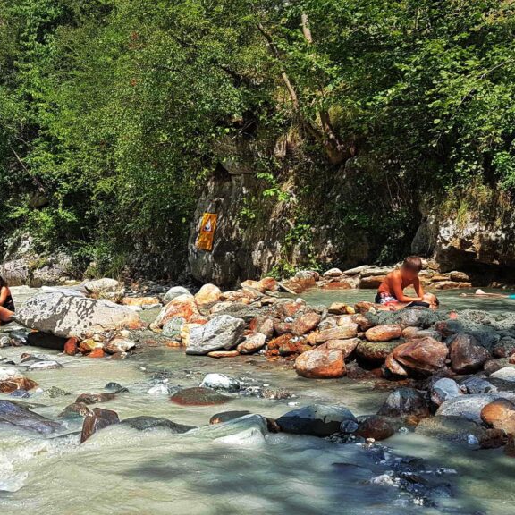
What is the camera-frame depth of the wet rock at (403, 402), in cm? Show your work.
Edge pixels: (378, 409), (429, 411)
Physical size across the line of sight ≈ 35.7 cm
Size in the image = √((429 − 378)² + (411 − 409)²) = 51 px
Focal length ≈ 570 px
Distance from the camera = focal length × physical size / size in the image = 570 × 35.7 / 51 = 399.0 cm
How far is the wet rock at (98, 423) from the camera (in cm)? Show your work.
Edge pixels: (80, 436), (118, 415)
Physical size across the line of sight ≈ 29.2 cm
Size in the image = √((118 − 80)² + (436 − 415)²) = 43 px
Distance from the camera = focal length × physical size / size in the image = 570 × 29.2 / 43 = 387.1 cm
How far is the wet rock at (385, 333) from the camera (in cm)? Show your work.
Edge pixels: (363, 334), (402, 332)
Physical size across the line of sight ≈ 39.7 cm
Size in the image = √((402 − 363)² + (334 − 332)²) = 39 px
Distance from the camera = focal length × physical size / size in the image = 570 × 39.7 / 39 = 580.2 cm
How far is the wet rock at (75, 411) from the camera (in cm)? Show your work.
Edge pixels: (58, 414), (89, 411)
Physical size across the line of sight ≈ 23.5 cm
Size in the image = √((89 − 58)² + (414 − 411)²) = 31 px
Distance from the camera = focal length × physical size / size in the image = 570 × 23.5 / 31 = 432.1 cm
